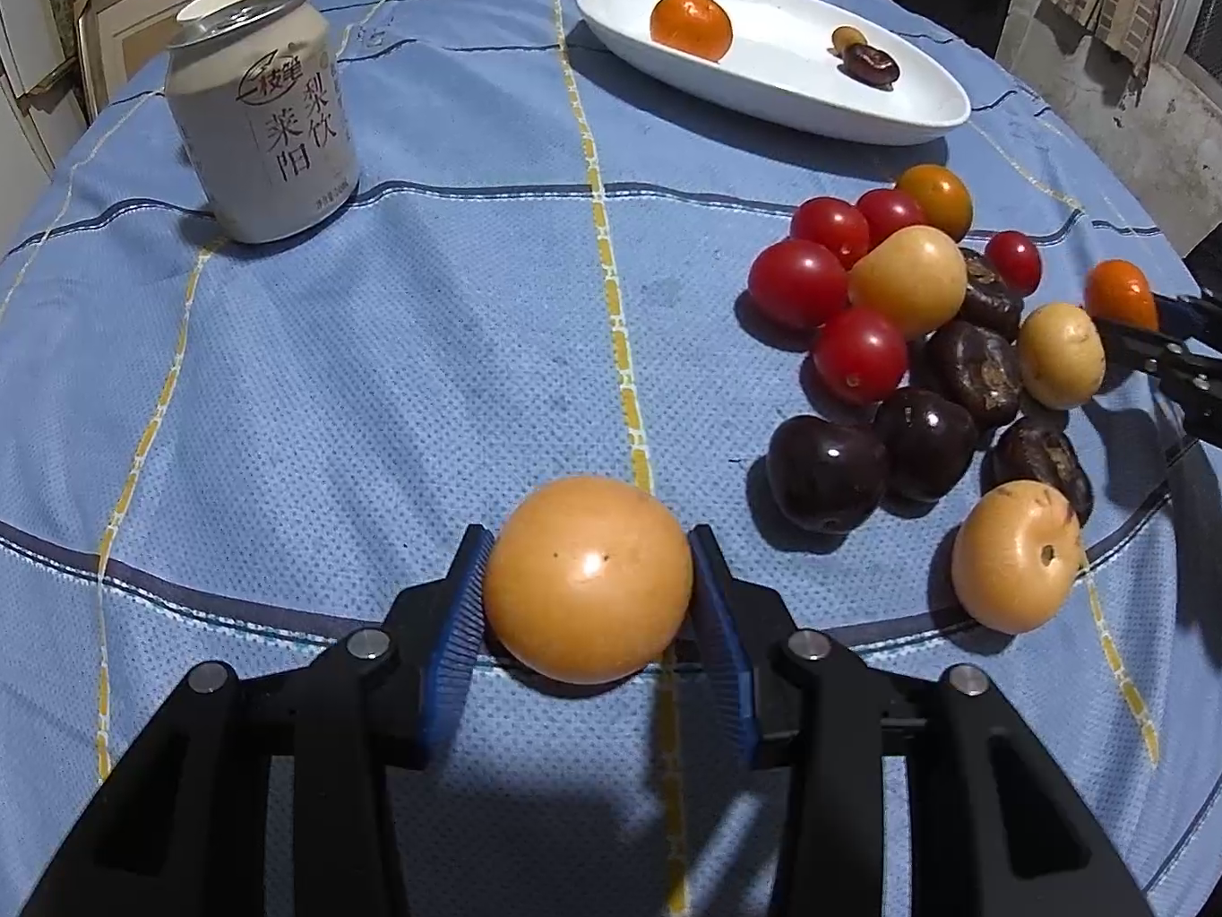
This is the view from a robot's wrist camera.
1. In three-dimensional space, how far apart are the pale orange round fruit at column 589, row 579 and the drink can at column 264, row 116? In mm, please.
~170mm.
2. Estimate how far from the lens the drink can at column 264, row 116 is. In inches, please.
~5.5in.
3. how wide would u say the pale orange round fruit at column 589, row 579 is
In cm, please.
~4.0cm.
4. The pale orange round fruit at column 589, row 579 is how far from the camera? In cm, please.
~9.6cm.
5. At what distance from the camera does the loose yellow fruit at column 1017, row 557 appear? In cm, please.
~10.1cm.
